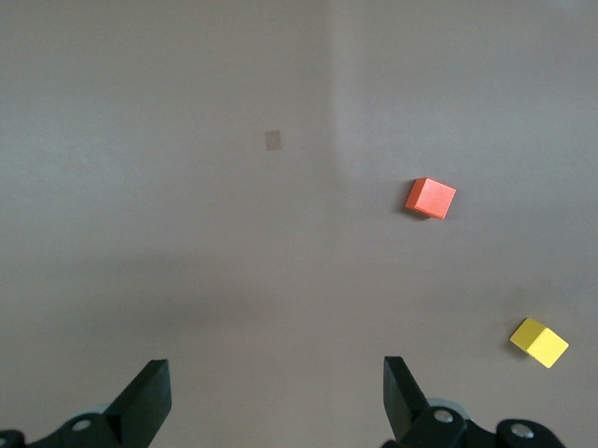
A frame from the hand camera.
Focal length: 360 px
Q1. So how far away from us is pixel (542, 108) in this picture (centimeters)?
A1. Roughly 57.0cm.

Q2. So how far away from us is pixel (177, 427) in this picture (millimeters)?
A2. Roughly 605mm.

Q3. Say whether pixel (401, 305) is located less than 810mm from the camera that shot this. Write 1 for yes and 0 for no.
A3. 1

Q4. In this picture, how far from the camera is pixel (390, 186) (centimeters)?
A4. Roughly 57.6cm.

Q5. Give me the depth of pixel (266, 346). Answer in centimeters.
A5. Roughly 59.6cm.

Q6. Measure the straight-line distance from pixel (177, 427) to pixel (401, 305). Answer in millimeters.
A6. Roughly 428mm.

